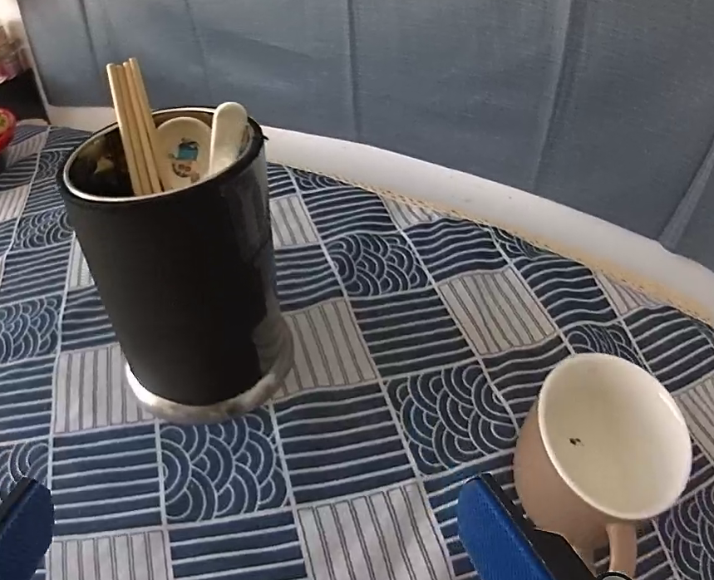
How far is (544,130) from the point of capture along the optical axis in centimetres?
44.4

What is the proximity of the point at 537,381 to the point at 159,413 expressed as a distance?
0.26m

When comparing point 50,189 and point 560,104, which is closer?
point 560,104

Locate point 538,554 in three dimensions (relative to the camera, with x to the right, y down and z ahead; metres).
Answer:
(0.036, 0.047, 0.082)

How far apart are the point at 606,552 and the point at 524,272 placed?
8.99 inches

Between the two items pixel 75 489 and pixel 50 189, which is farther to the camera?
pixel 50 189

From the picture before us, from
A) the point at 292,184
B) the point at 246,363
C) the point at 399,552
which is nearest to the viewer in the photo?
the point at 399,552

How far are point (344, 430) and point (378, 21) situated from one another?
0.37m

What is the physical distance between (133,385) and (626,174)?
1.500 feet

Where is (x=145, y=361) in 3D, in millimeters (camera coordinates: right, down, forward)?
(-122, 41, 276)

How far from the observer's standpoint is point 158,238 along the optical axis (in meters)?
0.21

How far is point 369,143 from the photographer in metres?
0.55

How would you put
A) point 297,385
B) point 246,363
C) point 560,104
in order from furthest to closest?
point 560,104 → point 297,385 → point 246,363

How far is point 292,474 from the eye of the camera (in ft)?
0.92

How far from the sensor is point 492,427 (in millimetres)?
310

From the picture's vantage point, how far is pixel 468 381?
1.105 ft

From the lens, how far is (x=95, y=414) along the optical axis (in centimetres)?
29.9

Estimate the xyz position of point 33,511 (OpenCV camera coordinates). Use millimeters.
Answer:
(-67, 47, 85)

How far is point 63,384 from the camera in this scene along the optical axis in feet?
1.02

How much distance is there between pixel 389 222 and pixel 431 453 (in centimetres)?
23.1

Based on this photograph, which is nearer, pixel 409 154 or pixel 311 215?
pixel 311 215

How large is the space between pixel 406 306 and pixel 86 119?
2.078ft

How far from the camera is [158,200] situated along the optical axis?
200 millimetres
